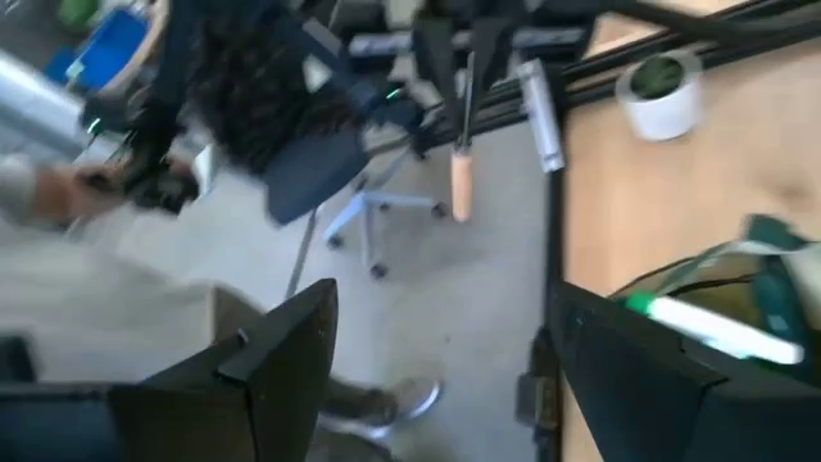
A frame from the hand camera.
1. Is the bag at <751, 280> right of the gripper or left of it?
Right.
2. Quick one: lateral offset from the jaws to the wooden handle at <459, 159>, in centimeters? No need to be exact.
Right 3 centimeters.
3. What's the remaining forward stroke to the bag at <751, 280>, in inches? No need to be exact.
6 inches.
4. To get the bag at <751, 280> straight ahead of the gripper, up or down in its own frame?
Down.
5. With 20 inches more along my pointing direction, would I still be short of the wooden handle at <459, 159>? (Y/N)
N.
